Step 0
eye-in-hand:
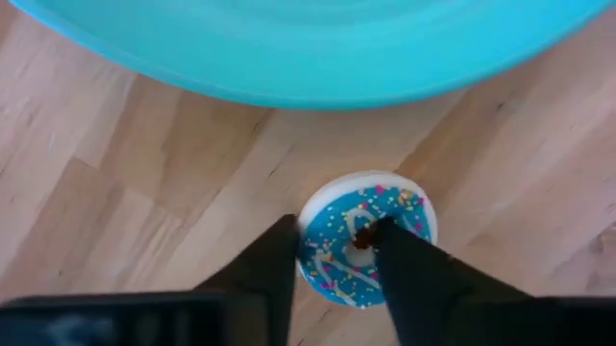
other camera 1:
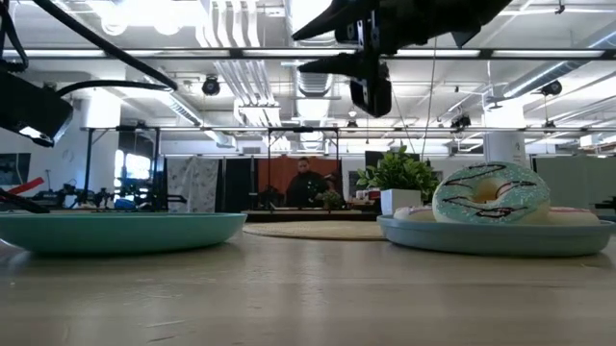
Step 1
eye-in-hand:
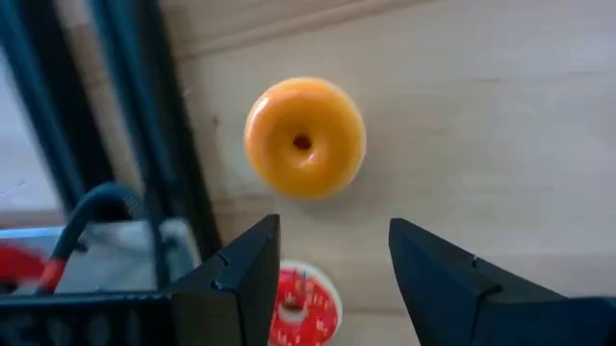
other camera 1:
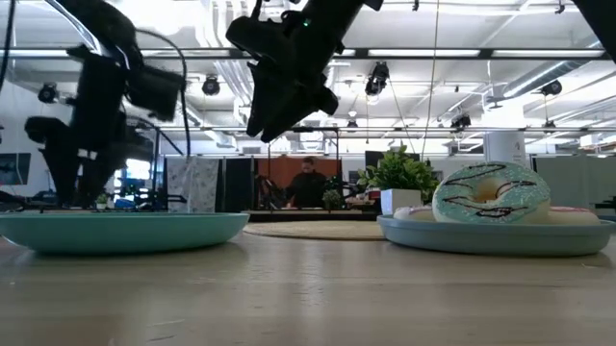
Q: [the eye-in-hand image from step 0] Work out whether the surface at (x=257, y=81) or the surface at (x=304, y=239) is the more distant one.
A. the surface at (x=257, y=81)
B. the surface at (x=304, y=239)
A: B
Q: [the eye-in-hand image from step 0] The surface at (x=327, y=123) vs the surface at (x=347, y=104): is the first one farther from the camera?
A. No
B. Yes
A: B
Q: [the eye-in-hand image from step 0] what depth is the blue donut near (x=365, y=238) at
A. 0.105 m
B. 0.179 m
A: A
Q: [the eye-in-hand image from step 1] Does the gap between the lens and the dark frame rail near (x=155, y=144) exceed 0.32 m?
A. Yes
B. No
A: B
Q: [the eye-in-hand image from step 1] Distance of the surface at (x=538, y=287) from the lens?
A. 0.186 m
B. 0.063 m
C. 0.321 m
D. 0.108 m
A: B
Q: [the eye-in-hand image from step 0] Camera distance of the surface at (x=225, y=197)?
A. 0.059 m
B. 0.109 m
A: B
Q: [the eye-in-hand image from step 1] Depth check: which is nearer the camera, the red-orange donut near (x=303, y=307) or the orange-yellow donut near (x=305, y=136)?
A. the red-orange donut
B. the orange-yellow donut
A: B
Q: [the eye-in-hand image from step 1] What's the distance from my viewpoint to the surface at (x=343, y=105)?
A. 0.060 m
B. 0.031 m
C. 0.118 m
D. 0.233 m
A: C
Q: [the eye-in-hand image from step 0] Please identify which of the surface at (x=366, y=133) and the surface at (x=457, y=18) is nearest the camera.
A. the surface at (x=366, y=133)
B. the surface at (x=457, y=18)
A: B
